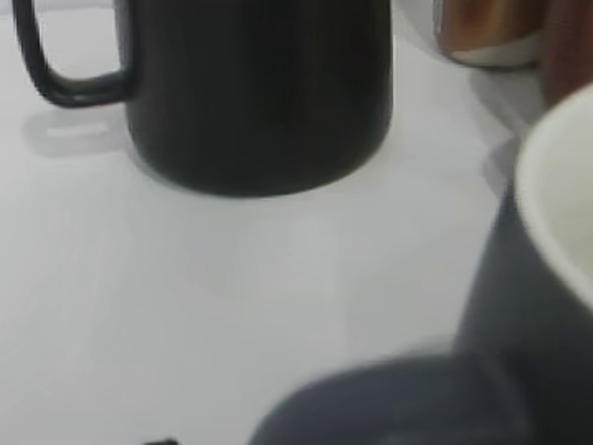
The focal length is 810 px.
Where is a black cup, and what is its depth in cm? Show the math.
Location: (253, 81)
Opposite edges: (23, 53), (389, 53)
Span in the image = 389 − 23 = 366 px
Real span ≈ 11.1 cm
Distance from the camera = focal length × real span / span in the image = 810 × 11.1 / 366 = 24.6 cm
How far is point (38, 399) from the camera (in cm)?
18.5
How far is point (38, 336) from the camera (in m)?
0.203
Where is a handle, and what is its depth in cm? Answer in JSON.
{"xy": [355, 429], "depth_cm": 9.2}
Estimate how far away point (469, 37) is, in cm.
31.1
